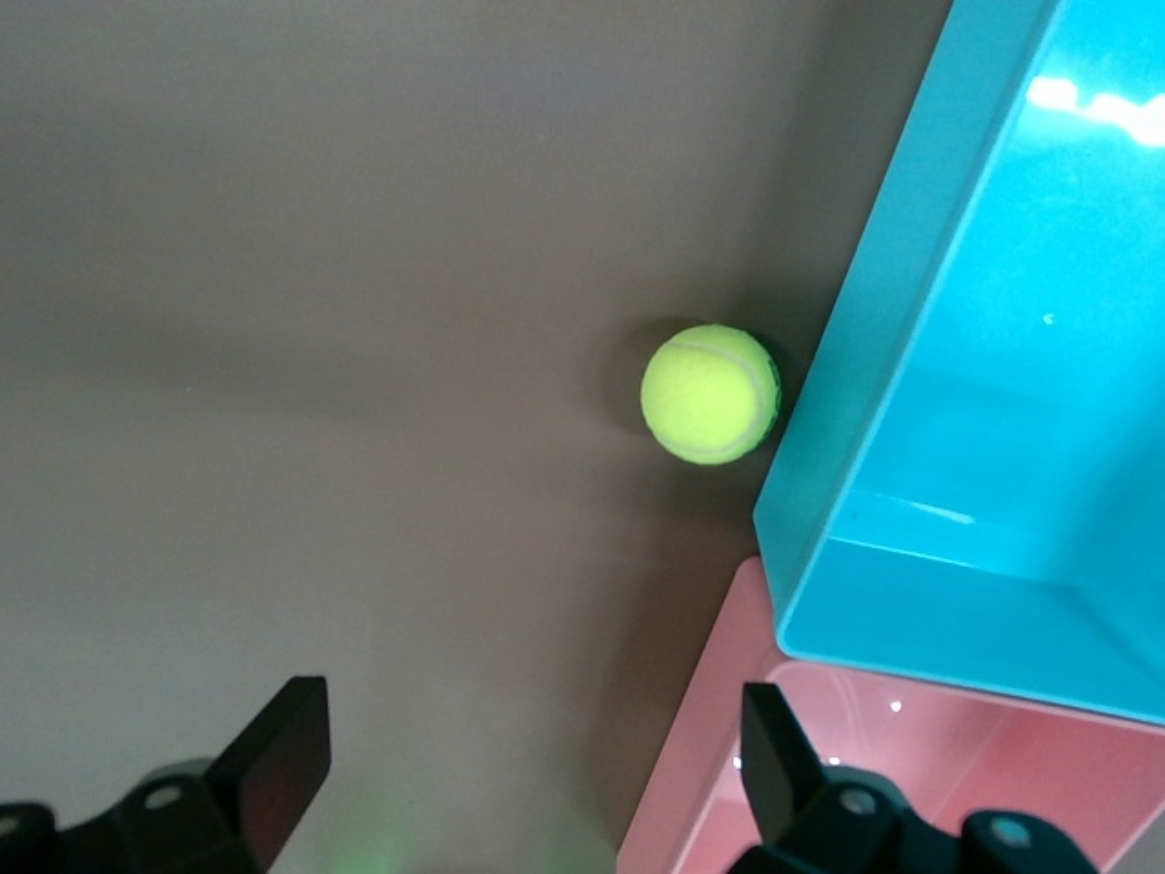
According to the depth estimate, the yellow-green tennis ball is 32 cm from the camera.
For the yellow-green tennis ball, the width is 7 cm.
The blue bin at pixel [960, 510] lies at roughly 41 cm from the camera.
